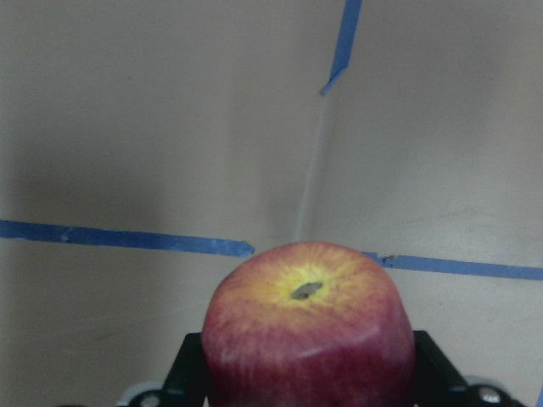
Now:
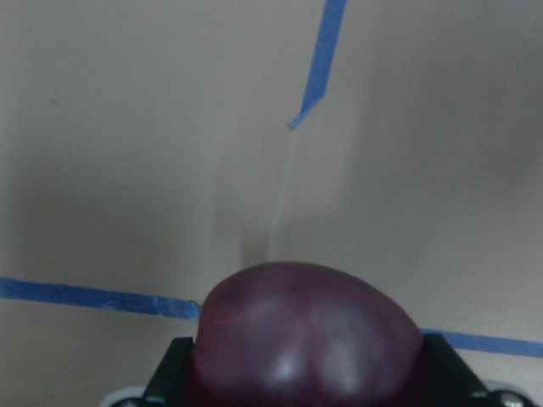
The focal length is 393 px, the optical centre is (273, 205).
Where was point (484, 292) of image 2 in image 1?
[472, 226]
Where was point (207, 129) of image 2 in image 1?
[254, 97]
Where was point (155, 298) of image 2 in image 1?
[214, 240]
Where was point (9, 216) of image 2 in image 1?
[93, 176]
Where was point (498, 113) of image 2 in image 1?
[485, 78]
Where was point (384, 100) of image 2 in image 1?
[396, 70]
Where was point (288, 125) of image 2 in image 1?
[319, 93]
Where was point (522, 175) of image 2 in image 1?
[503, 129]
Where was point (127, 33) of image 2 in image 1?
[188, 17]
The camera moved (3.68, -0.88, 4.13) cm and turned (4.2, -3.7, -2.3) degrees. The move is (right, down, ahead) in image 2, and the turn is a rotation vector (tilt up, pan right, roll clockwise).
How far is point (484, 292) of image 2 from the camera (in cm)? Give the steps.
In image 1: (472, 226)
Lens distortion: small
Without the rotation = (472, 226) rotated by (-4.2, 3.7, 2.3) degrees = (505, 265)
Disparity in y = 265 - 292 = -27 px
Pixels from centre = 265 - 205 = 60 px
Depth = (focal length * move down - pixels from centre * move ahead) / disparity = (393 * (-0.88) - 60 * 4.13) / (-27) = (-345.84 - 247.8) / (-27) = -593.64 / (-27) = 22.0 cm
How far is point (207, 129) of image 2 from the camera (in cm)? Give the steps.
In image 1: (254, 97)
Lens distortion: small
Without the rotation = (254, 97) rotated by (-4.2, 3.7, 2.3) degrees = (283, 127)
Disparity in x = 283 - 207 = 76 px
Pixels from centre = 283 - 273 = 10 px
Depth = (focal length * move right - pixels from centre * move ahead) / disparity = (393 * 3.68 - 10 * 4.13) / 76 = (1446.24 - 41.3) / 76 = 1404.94 / 76 = 18.5 cm
